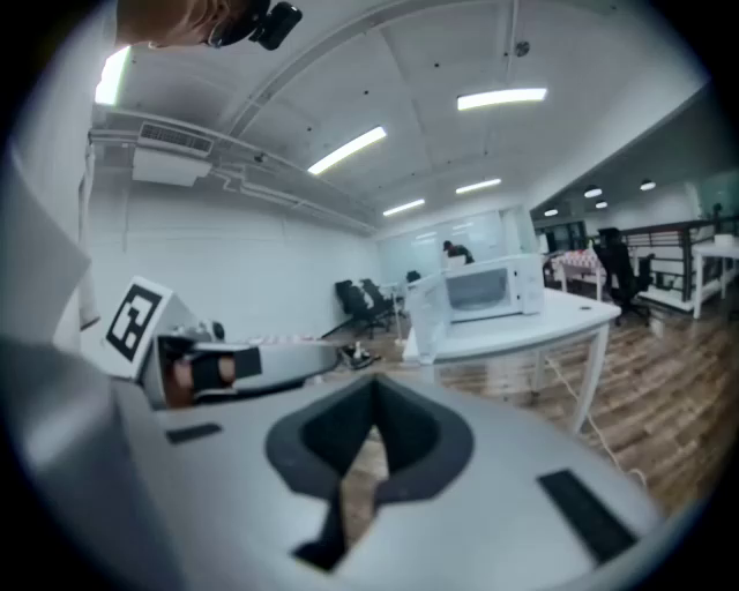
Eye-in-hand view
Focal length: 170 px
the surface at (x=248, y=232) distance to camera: 2.507 meters
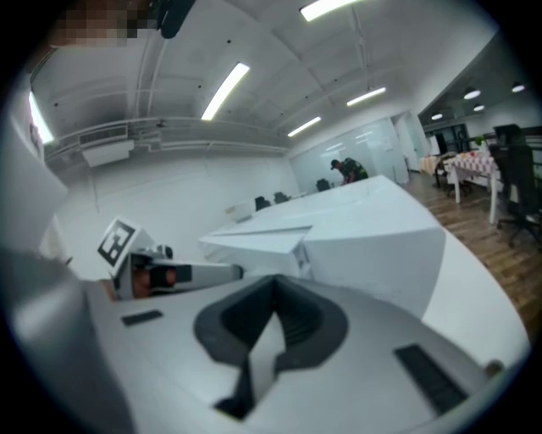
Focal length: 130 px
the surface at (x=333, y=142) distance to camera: 4.298 meters
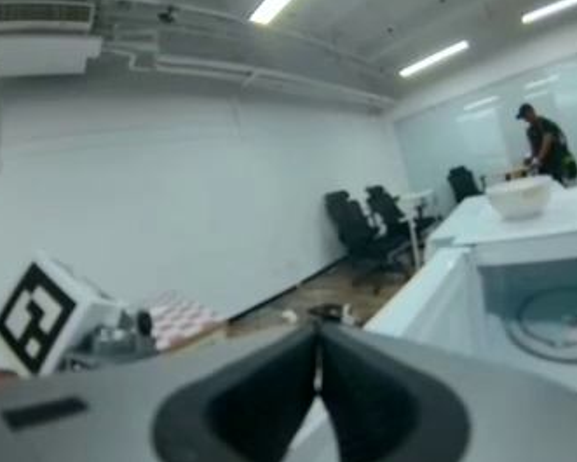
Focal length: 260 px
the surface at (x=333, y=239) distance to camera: 4.032 meters
